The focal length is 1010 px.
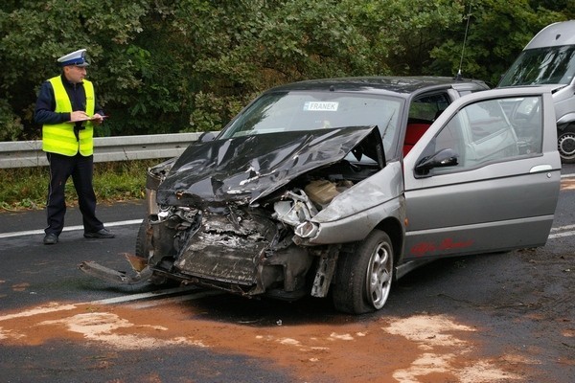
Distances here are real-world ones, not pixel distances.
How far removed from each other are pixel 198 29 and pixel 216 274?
373 inches

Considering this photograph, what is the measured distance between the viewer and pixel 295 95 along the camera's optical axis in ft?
28.2

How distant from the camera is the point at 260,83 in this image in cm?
1678

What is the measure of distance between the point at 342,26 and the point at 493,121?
8521 millimetres

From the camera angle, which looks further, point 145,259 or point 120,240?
point 120,240

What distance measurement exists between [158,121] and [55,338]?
33.7 ft

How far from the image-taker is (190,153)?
791 centimetres

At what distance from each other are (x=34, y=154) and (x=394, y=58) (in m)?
10.3

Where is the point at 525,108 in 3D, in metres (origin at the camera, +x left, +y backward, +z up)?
(-2.08, -8.81, 0.72)

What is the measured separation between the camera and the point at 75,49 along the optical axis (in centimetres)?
1434

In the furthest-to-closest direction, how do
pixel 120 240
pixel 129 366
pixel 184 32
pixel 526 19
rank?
pixel 526 19, pixel 184 32, pixel 120 240, pixel 129 366

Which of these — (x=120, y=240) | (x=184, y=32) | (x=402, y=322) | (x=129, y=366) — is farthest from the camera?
(x=184, y=32)

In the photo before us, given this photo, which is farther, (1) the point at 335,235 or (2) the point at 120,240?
(2) the point at 120,240

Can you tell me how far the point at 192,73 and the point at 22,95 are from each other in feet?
9.11

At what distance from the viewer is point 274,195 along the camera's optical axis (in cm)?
694

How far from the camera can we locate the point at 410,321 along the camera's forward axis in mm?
7191

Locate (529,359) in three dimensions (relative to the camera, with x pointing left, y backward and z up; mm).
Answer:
(-1526, -6359, -1061)

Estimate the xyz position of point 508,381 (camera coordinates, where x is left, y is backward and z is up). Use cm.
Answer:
(-129, -589, -111)

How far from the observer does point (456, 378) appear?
19.4 ft

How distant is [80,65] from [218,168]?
2969 mm

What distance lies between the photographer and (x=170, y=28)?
16.2 m

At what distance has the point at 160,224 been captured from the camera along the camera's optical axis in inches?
287

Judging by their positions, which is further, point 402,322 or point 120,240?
point 120,240
